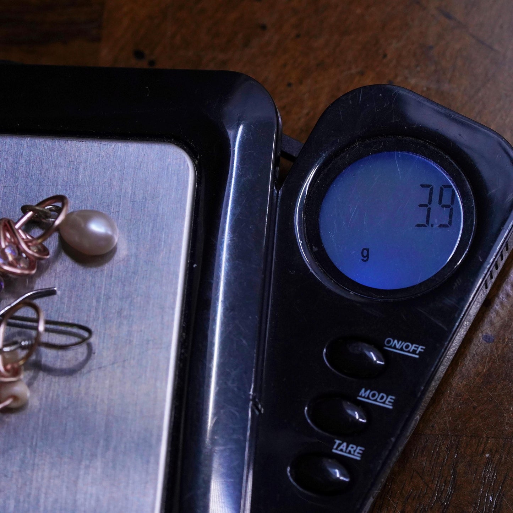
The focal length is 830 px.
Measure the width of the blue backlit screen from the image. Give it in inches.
0.8
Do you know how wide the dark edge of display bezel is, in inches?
1.0
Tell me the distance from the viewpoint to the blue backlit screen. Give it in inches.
4.8
